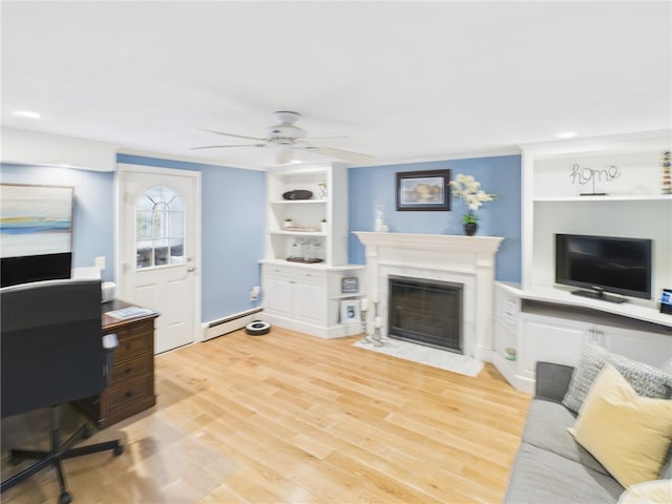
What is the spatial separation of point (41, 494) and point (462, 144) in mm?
4001

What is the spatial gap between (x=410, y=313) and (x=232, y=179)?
2.94m

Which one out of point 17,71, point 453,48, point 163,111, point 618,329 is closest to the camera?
point 453,48

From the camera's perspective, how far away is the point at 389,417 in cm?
283

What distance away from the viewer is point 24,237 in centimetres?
300

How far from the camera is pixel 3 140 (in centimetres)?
281

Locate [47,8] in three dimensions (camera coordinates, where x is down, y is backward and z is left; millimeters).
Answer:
(-818, -1192, 969)

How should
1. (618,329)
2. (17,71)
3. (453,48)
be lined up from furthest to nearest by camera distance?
(618,329) > (17,71) > (453,48)

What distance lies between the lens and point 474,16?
3.94 ft

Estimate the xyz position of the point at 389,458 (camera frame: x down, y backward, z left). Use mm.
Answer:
(1362, -2340, -350)

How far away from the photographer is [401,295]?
454 centimetres

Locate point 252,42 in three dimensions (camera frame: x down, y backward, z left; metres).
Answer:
(-0.83, -1.40, 0.33)

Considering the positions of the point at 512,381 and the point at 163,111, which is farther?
the point at 512,381

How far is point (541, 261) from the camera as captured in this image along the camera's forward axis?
3.54 meters

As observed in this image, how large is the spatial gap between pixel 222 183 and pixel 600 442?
14.5ft

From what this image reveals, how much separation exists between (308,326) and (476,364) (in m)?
2.12

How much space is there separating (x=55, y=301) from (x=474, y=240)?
357 cm

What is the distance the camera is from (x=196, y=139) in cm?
319

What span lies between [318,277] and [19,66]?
3475mm

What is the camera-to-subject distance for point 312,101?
2.11m

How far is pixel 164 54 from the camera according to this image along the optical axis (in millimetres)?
1501

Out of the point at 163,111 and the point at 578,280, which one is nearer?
the point at 163,111

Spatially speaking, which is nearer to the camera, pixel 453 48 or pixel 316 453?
pixel 453 48
